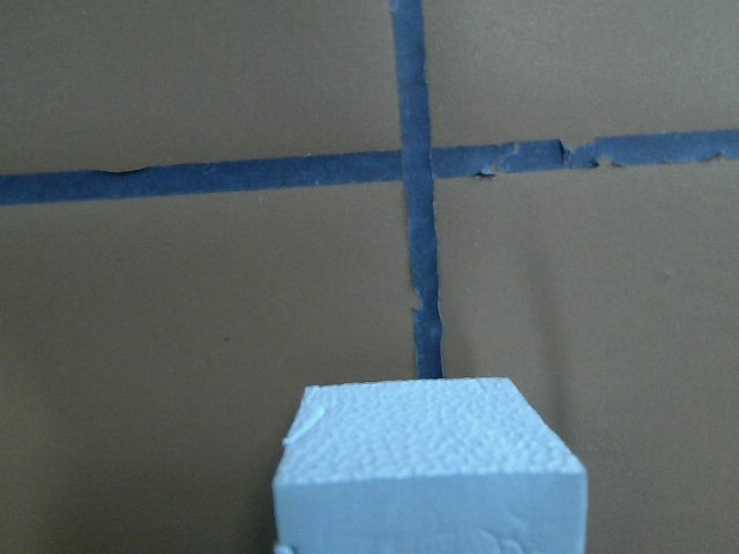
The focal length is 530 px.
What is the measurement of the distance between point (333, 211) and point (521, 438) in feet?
0.299

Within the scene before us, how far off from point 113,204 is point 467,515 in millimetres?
142

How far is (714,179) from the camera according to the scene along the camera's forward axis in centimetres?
17.4

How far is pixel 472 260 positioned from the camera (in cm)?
17.5

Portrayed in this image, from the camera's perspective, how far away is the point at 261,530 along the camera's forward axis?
0.180 metres

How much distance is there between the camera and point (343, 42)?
170 millimetres

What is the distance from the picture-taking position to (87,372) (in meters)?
0.176

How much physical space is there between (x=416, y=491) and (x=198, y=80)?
0.140m

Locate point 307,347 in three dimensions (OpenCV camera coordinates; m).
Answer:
(-0.021, 0.024, 0.176)

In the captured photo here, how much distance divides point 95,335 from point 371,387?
3.84 inches

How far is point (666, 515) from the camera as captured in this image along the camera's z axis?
7.12 inches

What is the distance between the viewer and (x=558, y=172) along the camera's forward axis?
0.173 m

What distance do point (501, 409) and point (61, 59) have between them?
170mm

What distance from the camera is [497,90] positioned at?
6.75 inches

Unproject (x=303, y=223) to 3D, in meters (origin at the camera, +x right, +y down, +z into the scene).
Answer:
(-0.022, -0.017, 0.174)

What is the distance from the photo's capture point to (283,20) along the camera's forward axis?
170mm

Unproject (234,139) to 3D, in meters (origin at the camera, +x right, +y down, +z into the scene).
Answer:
(-0.044, -0.044, 0.172)

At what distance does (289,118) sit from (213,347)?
79 mm
